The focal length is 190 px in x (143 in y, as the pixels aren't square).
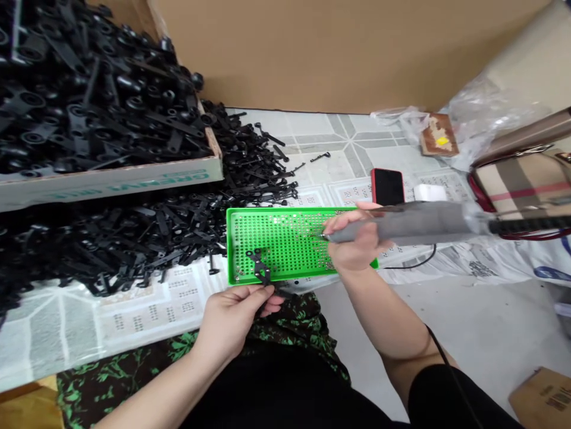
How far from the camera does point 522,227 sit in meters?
0.11

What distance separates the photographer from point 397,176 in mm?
429

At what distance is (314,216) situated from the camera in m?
0.34

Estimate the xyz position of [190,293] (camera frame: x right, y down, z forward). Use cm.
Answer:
(-13.9, 15.6, 28.3)

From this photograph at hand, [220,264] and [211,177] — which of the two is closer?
[211,177]

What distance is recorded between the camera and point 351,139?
423mm

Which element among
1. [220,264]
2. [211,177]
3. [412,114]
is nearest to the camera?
[211,177]

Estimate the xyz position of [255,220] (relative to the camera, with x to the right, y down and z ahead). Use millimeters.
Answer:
(-49, 15, 319)

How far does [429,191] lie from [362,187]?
6.03 inches

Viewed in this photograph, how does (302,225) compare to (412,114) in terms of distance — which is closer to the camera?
(302,225)

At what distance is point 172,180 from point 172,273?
19.6 centimetres

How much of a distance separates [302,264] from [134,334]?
0.25 m

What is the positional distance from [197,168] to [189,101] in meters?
0.07

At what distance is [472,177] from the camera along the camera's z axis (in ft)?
1.50

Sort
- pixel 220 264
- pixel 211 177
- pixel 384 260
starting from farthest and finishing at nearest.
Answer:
1. pixel 384 260
2. pixel 220 264
3. pixel 211 177

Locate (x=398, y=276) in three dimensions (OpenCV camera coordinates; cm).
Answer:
(63.4, 46.1, 98.4)

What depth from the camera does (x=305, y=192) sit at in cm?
36.1

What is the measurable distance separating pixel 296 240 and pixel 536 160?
55.5 centimetres

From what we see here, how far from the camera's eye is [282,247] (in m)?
0.31

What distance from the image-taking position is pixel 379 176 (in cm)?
42.3

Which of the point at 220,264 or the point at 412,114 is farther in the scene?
the point at 412,114

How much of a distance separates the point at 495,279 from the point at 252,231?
918 mm

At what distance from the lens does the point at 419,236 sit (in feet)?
0.49
